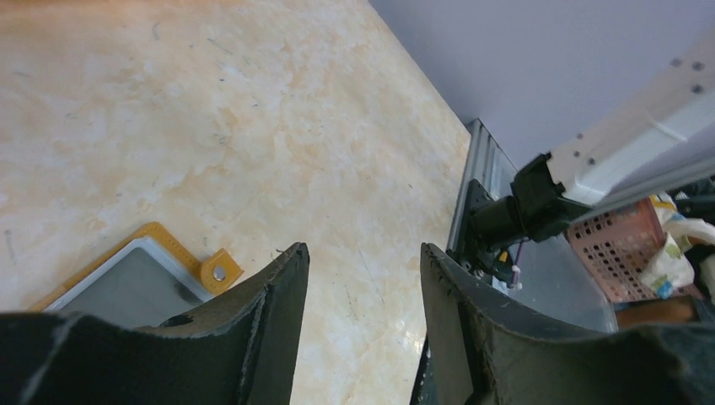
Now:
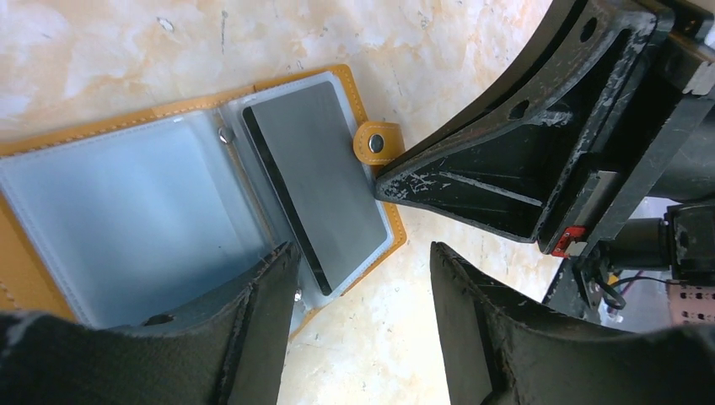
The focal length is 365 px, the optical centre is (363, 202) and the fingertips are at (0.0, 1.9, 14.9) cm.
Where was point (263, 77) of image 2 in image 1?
[67, 271]
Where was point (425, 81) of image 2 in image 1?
[239, 187]
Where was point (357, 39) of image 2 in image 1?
[155, 187]
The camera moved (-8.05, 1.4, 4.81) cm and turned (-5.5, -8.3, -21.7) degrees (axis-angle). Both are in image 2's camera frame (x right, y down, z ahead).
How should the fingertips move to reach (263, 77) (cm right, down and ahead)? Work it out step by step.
Same point in image 1: (67, 271)
Lens distortion: small
With the camera's turn undone = (67, 271) rotated by (5.5, 8.3, 21.7) degrees = (147, 138)
Parallax in x = 147 - 263 = -116 px
Pixels from centre = 147 - 363 = -216 px
Depth = (focal length * move right - pixels from centre * move ahead) / parallax = (365 * (-8.05) - (-216) * 4.81) / (-116) = (-2938.25 - (-1038.96)) / (-116) = -1899.29 / (-116) = 16.4 cm
Right of the camera = (x - centre x) * depth / focal length = (263 - 363) * 16.4 / 365 = -4.5 cm
Down from the camera = (y - centre y) * depth / focal length = (77 - 202) * 16.4 / 365 = -5.6 cm
Offset = (right, down, depth) - fingertips = (-4.5, -5.6, 16.4) - (0.0, 1.9, 14.9) = (-4.5, -7.5, 1.5) cm
Would the fingertips close on that exact spot? no
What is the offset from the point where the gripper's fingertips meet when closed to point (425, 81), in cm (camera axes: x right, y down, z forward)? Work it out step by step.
Same point in image 1: (239, 187)
Lens distortion: small
With the camera's turn undone = (239, 187) rotated by (5.5, 8.3, 21.7) degrees = (313, 119)
Parallax in x = 313 - 425 = -112 px
Pixels from centre = 313 - 363 = -50 px
Depth = (focal length * move right - pixels from centre * move ahead) / parallax = (365 * (-8.05) - (-50) * 4.81) / (-112) = (-2938.25 - (-240.5)) / (-112) = -2697.75 / (-112) = 24.1 cm
Right of the camera = (x - centre x) * depth / focal length = (425 - 363) * 24.1 / 365 = 4.1 cm
Down from the camera = (y - centre y) * depth / focal length = (81 - 202) * 24.1 / 365 = -8.0 cm
Offset = (right, down, depth) - fingertips = (4.1, -8.0, 24.1) - (0.0, 1.9, 14.9) = (4.1, -9.9, 9.2) cm
Would the fingertips close on that exact spot? no
